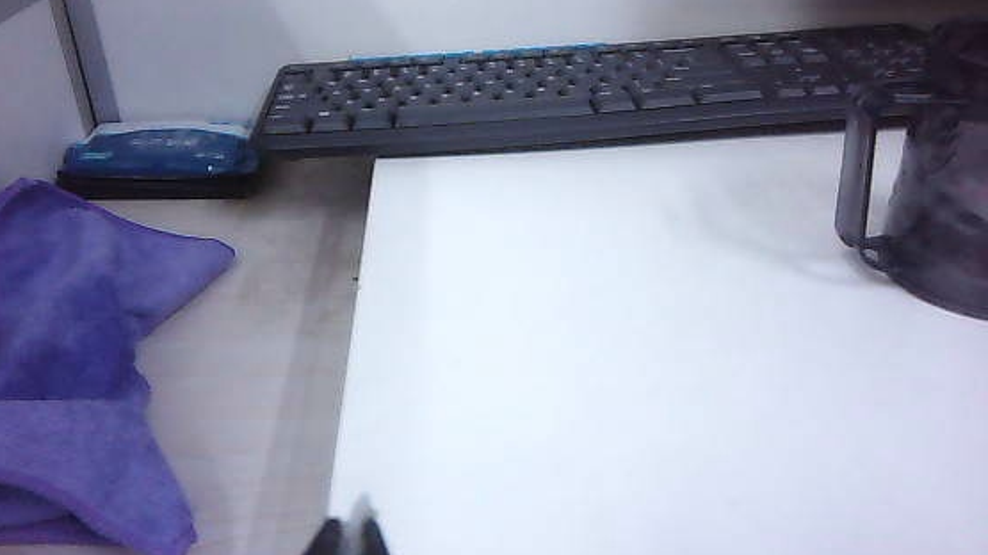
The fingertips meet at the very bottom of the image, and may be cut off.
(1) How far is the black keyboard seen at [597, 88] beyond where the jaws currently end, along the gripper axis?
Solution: About 39.7 cm.
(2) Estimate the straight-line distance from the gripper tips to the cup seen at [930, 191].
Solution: 29.6 cm away.
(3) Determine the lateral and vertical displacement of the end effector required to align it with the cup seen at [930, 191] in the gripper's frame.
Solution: In gripper coordinates, pointing the fingers straight at the cup seen at [930, 191] calls for a shift of 19.6 cm to the right and 6.0 cm down.
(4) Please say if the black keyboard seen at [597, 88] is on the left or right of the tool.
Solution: That's right.
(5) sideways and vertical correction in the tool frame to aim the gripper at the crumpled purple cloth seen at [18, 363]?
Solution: Move 16.7 cm to the left and 13.8 cm down.
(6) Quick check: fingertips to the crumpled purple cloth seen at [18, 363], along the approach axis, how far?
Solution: That'd be 20.4 cm.
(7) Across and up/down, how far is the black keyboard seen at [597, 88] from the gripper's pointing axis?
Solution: To center the black keyboard seen at [597, 88] on the tool axis, the gripper moves 10.3 cm to the right and 8.4 cm down.
